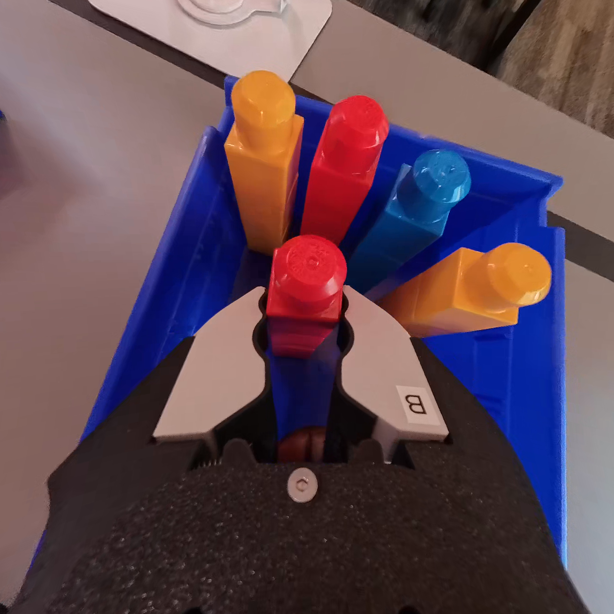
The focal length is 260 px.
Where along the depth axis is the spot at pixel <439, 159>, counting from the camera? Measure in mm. 111 mm
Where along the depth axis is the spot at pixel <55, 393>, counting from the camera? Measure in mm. 192 mm
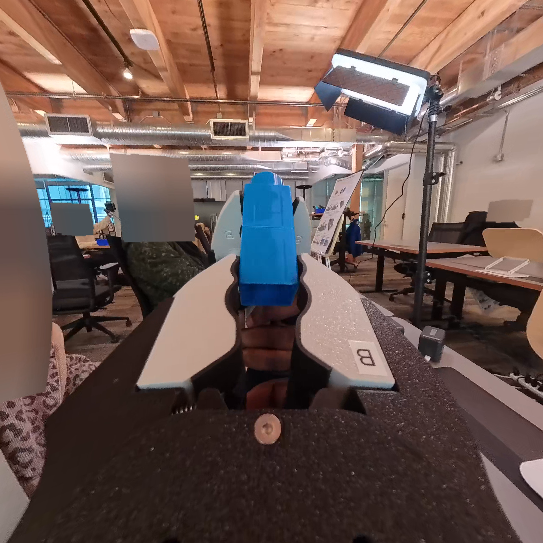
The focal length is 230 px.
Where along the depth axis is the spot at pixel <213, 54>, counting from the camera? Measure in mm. 3296 mm
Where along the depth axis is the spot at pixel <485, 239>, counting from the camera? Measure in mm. 1630 mm
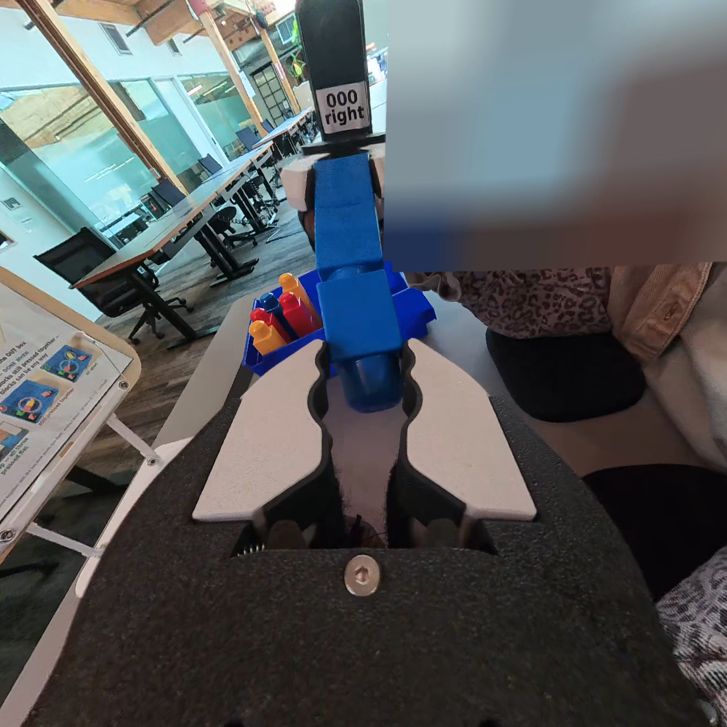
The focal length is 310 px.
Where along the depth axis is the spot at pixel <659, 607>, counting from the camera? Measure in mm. 180 mm
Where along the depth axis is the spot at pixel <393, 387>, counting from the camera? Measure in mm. 130 mm
